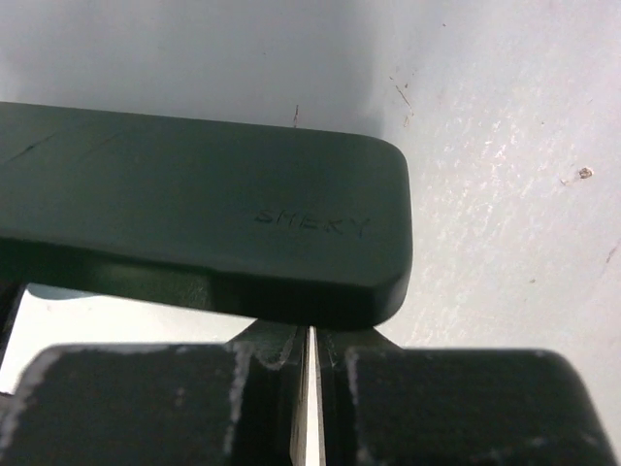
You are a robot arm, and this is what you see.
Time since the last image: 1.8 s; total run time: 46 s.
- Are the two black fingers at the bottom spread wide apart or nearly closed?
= They are nearly closed, with only a narrow gap between them.
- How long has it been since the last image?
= It has been 1.8 s since the last image.
- depth from camera for the black case at (194, 215)
I need it in inches. Just the number.
= 3.5
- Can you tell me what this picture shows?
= A dark green object with rounded corners and faint lettering pressed into it is seen against a scuffed, pale surface, with two black gripper fingers at the bottom.
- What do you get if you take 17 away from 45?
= 28
